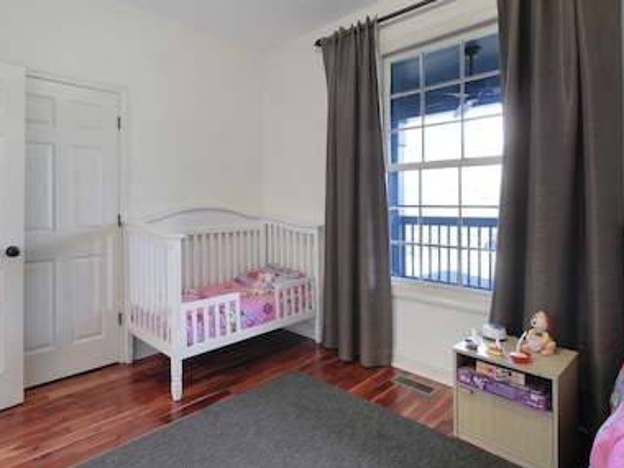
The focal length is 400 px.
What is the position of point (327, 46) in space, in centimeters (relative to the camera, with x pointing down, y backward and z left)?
(-140, -289, -9)

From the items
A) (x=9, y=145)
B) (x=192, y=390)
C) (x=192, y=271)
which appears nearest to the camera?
(x=9, y=145)

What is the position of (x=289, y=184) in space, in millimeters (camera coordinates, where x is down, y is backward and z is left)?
(-436, -3395, 219)

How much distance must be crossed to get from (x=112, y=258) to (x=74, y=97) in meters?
1.09

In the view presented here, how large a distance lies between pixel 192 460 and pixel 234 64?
114 inches

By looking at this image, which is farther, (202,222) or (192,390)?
(202,222)

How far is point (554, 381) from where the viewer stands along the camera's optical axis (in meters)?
1.71

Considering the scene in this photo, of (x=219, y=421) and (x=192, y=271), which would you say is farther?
(x=192, y=271)

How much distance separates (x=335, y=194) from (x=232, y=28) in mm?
1568

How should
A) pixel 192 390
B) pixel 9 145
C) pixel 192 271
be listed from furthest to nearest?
pixel 192 271, pixel 192 390, pixel 9 145

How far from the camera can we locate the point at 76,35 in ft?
7.65

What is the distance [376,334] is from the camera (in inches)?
108

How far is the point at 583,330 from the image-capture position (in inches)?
78.6

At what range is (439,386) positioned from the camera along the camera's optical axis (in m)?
2.53

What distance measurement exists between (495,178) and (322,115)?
4.37ft

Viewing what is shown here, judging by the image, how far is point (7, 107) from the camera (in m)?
1.94

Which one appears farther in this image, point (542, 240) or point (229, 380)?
point (229, 380)

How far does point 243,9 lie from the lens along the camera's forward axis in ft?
8.88

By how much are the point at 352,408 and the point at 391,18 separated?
2.40 metres

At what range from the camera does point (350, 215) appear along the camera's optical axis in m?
2.77

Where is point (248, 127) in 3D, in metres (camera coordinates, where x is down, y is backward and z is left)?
(-0.97, -3.46, 0.59)

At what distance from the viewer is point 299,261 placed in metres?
3.24

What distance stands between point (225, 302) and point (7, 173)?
4.64ft
